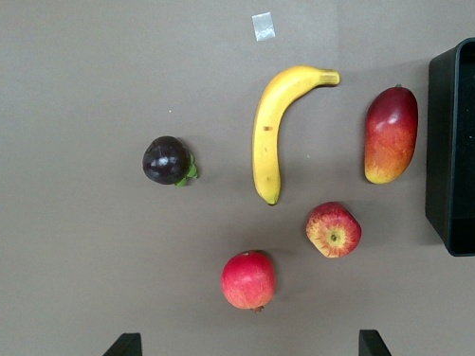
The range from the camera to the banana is 0.441 m.
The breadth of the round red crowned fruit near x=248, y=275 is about 0.074 m.
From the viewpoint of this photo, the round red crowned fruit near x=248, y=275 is 0.492 m away.
